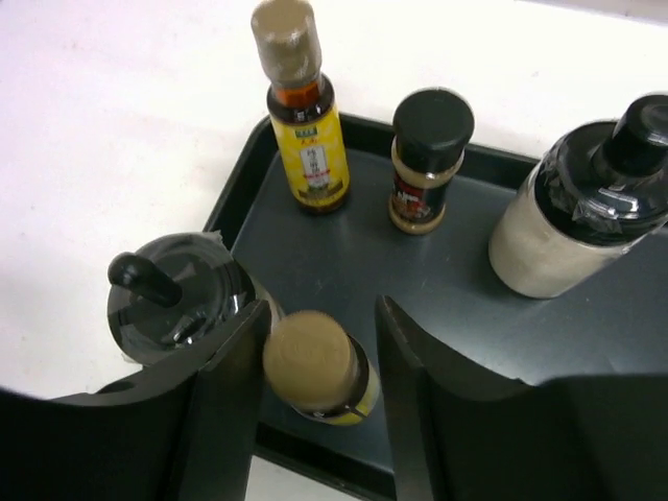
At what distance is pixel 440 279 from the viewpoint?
284 mm

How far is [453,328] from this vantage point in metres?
0.272

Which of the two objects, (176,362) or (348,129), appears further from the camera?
(348,129)

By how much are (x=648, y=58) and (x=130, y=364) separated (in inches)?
18.46

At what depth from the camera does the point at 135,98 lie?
0.369 meters

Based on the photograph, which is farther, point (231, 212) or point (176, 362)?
point (231, 212)

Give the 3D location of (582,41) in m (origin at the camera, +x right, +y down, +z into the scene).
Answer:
(0.212, -0.183, 0.347)

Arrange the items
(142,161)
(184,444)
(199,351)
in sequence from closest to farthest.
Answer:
1. (184,444)
2. (199,351)
3. (142,161)

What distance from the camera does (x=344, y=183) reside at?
0.948 feet

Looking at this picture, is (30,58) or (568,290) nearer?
(568,290)

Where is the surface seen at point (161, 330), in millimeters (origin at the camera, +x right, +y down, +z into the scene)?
(-73, 32, 171)

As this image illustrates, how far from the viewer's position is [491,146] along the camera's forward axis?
1.047ft

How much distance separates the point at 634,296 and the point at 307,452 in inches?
9.21

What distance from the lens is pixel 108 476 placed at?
0.172 feet

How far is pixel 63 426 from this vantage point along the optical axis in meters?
0.044

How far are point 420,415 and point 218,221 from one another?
0.246 meters

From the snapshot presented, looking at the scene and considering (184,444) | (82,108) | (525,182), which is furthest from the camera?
(82,108)

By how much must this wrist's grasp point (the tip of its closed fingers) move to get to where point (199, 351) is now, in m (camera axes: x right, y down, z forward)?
(-0.026, 0.003, -0.055)

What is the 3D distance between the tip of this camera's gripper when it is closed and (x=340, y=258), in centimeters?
14.9

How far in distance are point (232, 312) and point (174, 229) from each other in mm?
167

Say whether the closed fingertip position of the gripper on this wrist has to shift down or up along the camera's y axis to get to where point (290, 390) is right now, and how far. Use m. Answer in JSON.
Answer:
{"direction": "down", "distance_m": 0.019}

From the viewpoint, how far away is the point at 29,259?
0.320 meters

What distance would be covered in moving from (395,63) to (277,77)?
0.661 feet

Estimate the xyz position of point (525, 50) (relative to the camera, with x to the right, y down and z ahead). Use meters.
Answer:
(0.163, -0.175, 0.349)

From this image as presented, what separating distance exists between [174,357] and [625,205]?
18.7 centimetres

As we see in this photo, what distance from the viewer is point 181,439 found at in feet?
0.221

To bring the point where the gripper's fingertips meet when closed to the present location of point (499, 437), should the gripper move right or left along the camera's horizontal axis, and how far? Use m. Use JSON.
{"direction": "right", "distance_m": 0.023}
